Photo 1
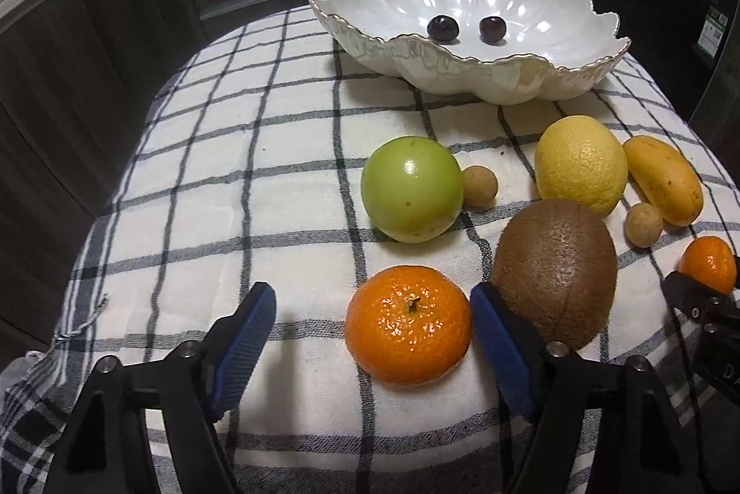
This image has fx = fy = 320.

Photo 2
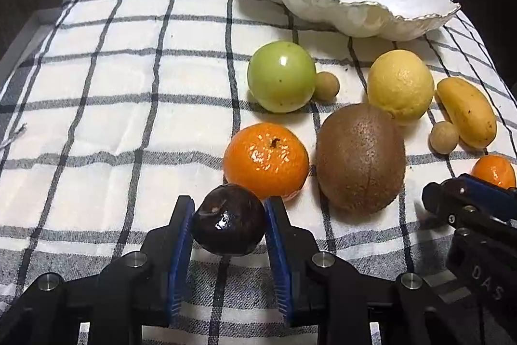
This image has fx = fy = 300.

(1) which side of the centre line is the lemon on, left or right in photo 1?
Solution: Right
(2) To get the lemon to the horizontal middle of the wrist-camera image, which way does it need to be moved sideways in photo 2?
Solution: Left
